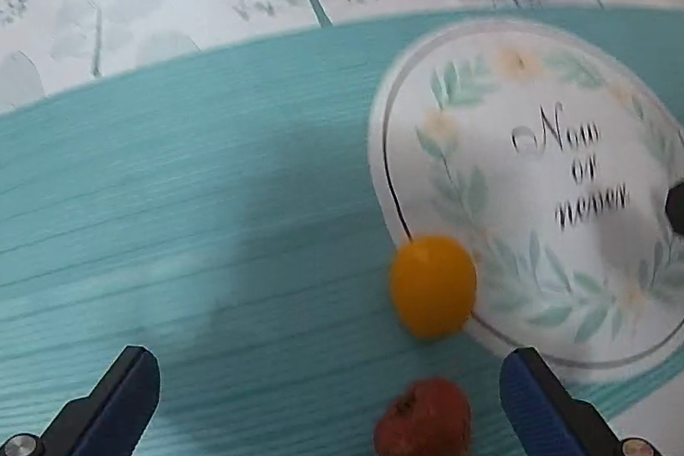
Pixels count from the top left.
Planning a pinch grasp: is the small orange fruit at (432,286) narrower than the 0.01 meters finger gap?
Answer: no
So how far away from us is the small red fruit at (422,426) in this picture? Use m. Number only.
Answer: 0.128
